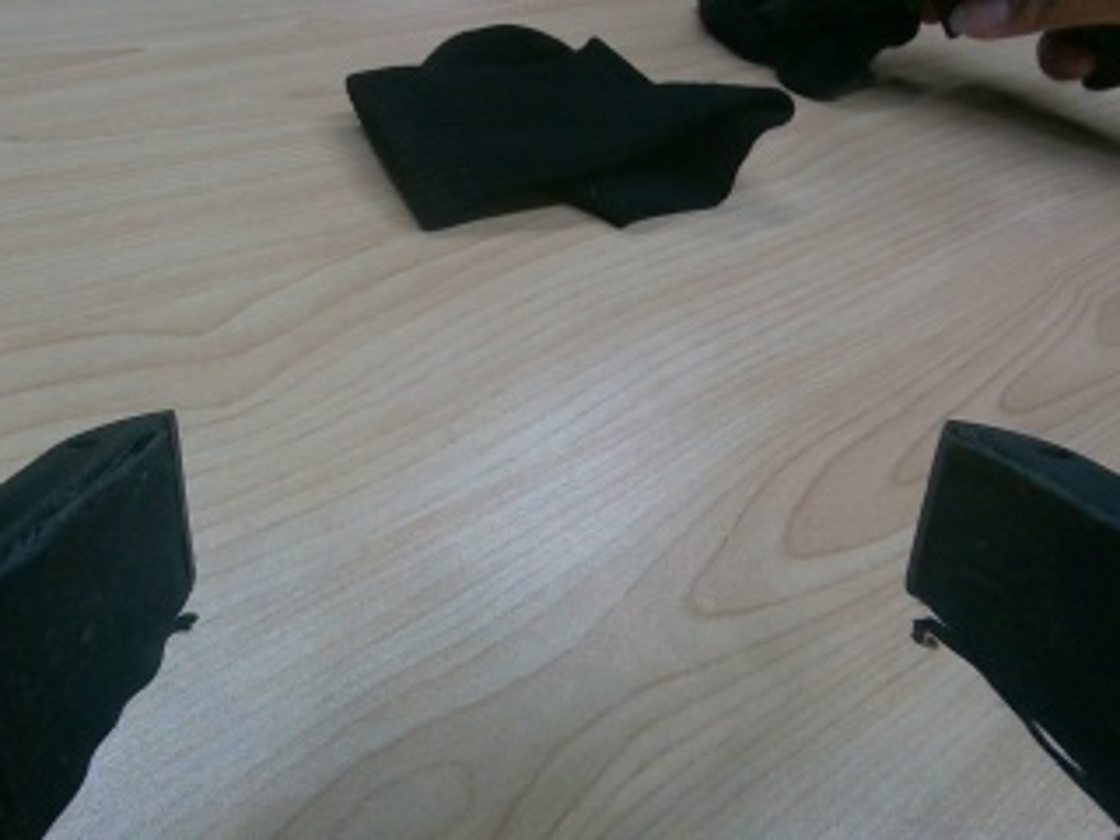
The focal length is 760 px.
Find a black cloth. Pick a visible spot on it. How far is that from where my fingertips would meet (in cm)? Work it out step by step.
Where the fingertips would meet: at (544, 471), depth: about 11.4 cm
Black cloth: at (526, 124), depth: about 24.2 cm
Forward = object depth - fingertip depth = 24.2 - 11.4 = 12.8 cm
Right of the fingertips: about 0.5 cm
Down from the fingertips: about -10.2 cm
Total distance = sqrt(forward^2 + right^2 + down^2) = sqrt(12.8^2 + 0.5^2 + (-10.2)^2) = 16.4 cm
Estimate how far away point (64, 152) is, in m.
0.23
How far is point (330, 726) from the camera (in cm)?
12.5
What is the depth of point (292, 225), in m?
0.22
